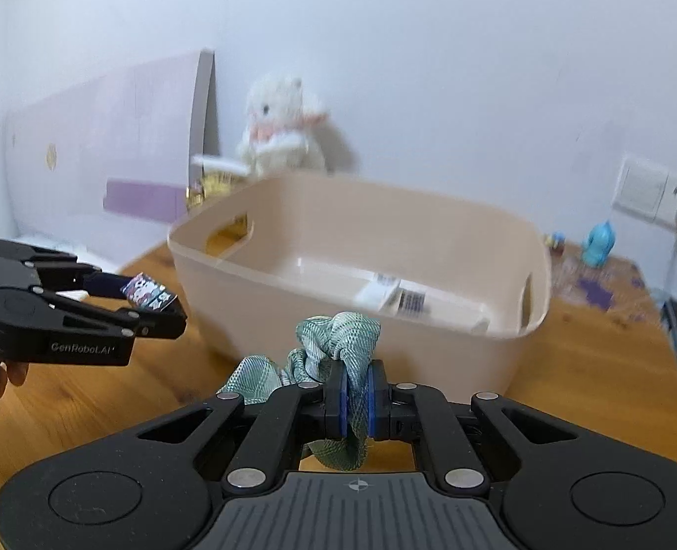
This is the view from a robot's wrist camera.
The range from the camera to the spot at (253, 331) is twenty-seven centimetres.
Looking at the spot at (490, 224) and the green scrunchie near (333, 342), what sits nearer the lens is the green scrunchie near (333, 342).
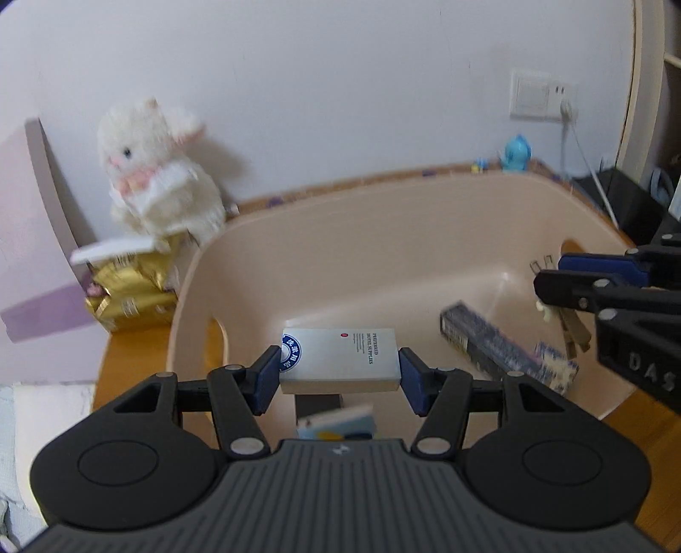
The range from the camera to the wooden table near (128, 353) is thirty centimetres.
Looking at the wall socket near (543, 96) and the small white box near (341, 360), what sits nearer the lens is the small white box.
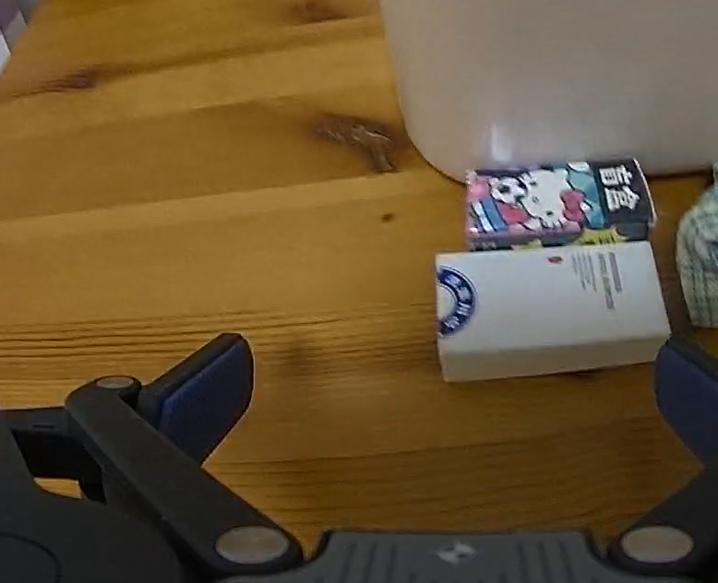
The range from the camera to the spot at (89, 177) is twenty-six centimetres.
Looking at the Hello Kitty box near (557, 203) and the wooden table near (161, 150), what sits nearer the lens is the Hello Kitty box.
